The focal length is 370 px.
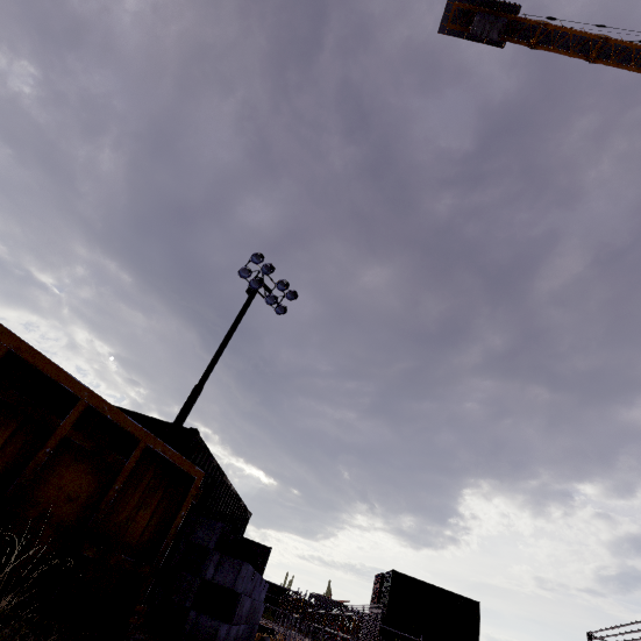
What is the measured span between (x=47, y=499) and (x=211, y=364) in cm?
1092

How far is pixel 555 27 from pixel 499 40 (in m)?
4.61

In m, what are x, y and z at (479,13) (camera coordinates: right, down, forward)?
(14.92, -28.65, 33.67)

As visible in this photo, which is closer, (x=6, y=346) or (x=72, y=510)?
(x=6, y=346)

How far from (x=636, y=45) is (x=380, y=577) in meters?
50.2

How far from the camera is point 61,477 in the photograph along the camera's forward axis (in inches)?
128

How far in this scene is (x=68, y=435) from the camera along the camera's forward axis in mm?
3250

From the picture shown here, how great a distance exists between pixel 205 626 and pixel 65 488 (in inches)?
146

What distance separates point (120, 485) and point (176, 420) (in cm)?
947

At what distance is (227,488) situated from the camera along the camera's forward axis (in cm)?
873

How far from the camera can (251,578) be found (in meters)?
6.55

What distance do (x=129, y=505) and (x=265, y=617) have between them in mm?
37550

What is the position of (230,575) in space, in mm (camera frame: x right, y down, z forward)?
(-1380, 3946, 5925)

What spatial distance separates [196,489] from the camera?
445cm

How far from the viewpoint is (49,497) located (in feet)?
10.4

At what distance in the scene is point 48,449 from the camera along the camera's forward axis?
311 centimetres

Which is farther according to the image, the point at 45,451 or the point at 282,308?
the point at 282,308

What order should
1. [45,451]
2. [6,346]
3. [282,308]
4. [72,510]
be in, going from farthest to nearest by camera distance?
1. [282,308]
2. [72,510]
3. [45,451]
4. [6,346]

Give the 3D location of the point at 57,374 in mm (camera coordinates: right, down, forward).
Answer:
(-2211, 446, 3164)

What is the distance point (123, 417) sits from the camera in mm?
3682

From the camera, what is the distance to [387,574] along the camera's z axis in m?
27.5

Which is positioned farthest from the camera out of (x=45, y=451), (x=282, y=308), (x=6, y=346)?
(x=282, y=308)
